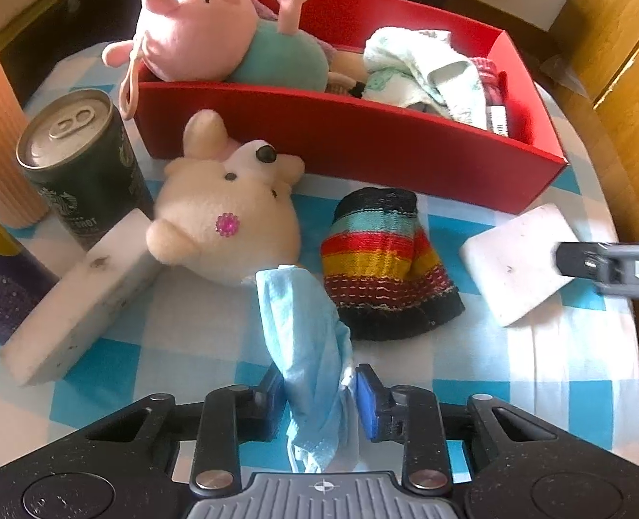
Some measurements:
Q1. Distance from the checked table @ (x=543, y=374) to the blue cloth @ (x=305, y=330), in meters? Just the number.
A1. 0.172

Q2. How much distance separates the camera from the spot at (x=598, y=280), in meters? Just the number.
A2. 0.134

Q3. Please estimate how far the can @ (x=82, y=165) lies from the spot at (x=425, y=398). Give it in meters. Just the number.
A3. 0.158

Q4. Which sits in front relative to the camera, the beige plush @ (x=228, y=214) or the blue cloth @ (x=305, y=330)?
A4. blue cloth

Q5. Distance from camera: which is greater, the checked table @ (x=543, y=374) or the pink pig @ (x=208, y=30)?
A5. checked table

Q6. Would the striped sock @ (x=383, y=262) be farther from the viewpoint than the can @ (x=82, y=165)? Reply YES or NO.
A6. YES

